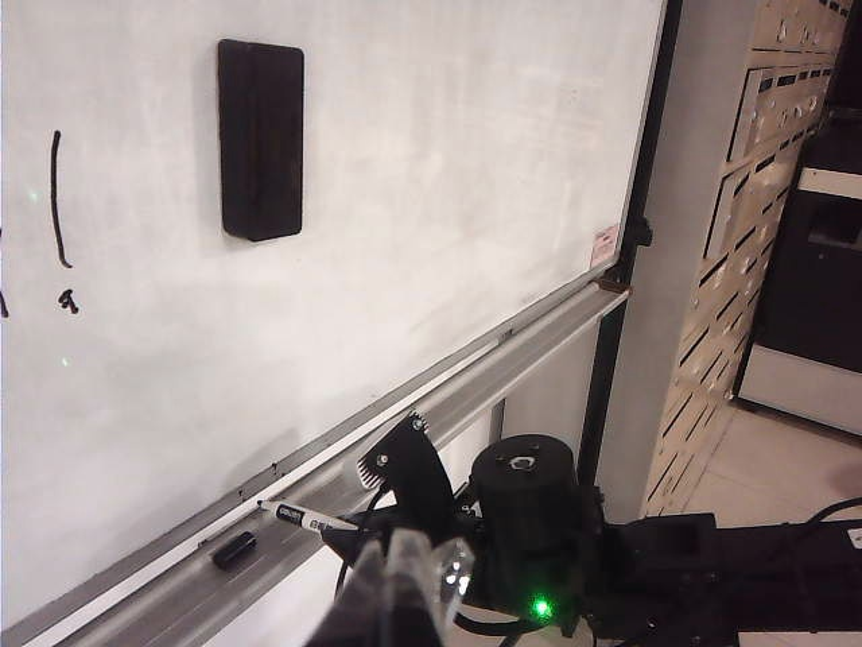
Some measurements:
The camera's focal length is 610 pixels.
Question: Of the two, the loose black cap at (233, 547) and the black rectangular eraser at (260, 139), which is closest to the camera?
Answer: The black rectangular eraser.

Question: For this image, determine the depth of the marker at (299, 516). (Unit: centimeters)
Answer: It's 50.5 cm away.

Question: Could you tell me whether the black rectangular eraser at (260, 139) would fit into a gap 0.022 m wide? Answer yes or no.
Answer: No

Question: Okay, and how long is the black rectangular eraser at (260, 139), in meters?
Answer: It measures roughly 0.123 m.

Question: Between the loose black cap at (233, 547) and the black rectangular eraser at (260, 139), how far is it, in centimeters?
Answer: I get 31.9 cm.

